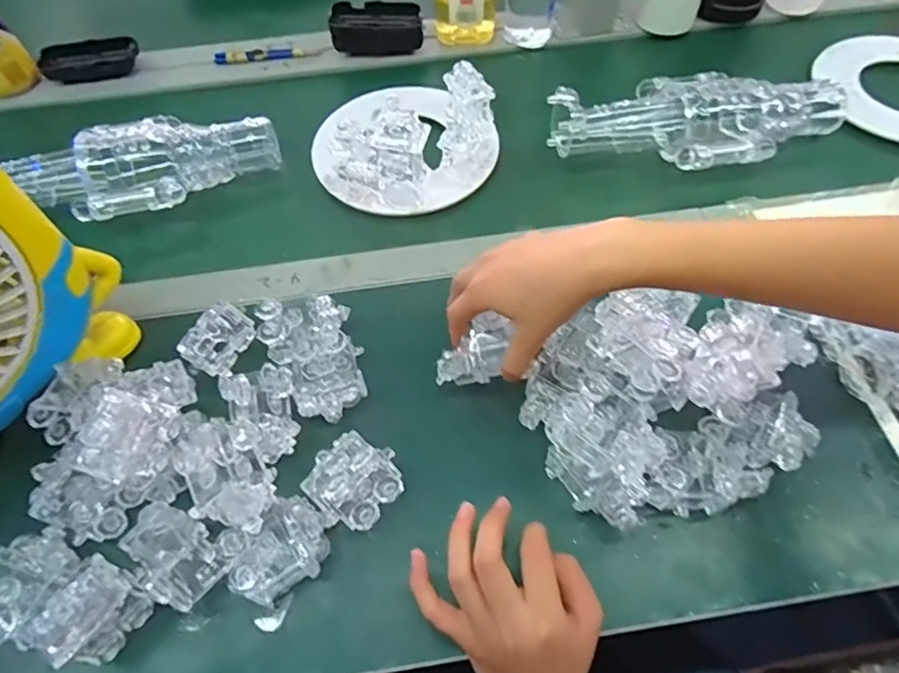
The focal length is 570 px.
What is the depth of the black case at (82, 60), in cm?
68.7
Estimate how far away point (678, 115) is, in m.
0.539
